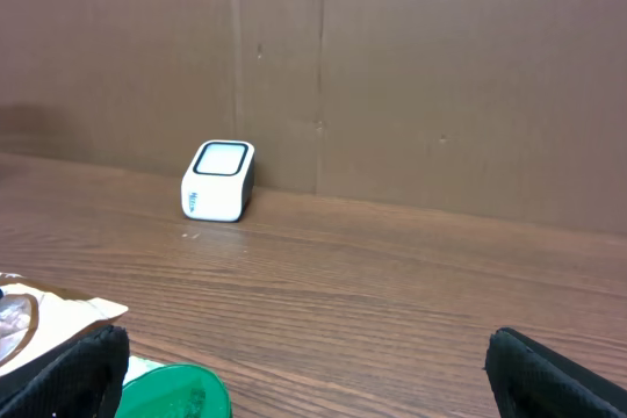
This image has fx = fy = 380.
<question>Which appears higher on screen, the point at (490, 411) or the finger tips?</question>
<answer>The finger tips.</answer>
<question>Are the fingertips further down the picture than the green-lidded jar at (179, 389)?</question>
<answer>No.</answer>
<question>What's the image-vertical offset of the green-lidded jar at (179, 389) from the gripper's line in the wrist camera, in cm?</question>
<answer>10 down</answer>
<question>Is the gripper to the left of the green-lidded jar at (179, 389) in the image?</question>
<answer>No.</answer>
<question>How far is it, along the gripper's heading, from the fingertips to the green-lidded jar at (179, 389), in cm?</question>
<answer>7</answer>
